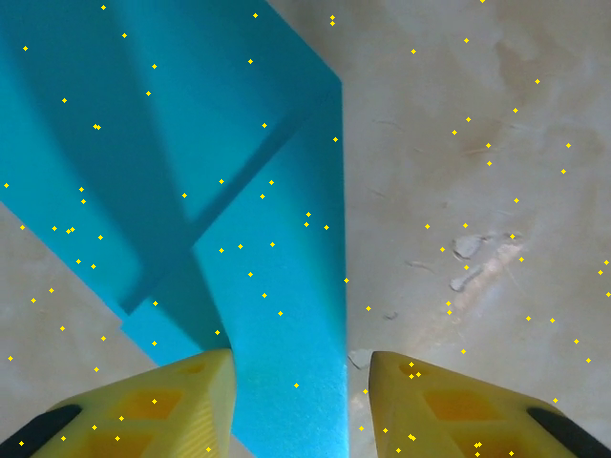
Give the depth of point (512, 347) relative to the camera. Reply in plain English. The camera is separated from point (512, 347) by 116 mm.
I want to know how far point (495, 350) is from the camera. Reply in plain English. From the lens, point (495, 350) is about 117 mm away.
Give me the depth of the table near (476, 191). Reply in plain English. The depth of the table near (476, 191) is 114 mm.
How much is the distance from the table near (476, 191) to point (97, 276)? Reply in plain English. The Euclidean distance from the table near (476, 191) to point (97, 276) measures 118 mm.
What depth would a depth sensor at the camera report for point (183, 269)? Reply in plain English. Seen from the camera, point (183, 269) lies at a depth of 105 mm.
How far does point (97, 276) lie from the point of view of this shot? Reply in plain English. Relative to the camera, point (97, 276) sits at a depth of 113 mm.
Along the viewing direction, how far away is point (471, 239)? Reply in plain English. In this image, the depth of point (471, 239) is roughly 115 mm.
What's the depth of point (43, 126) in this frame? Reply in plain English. From the lens, point (43, 126) is about 108 mm away.
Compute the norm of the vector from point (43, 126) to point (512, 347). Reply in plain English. The straight-line distance between point (43, 126) and point (512, 347) is 156 mm.
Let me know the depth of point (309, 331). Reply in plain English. Looking through the camera, point (309, 331) is about 100 mm away.
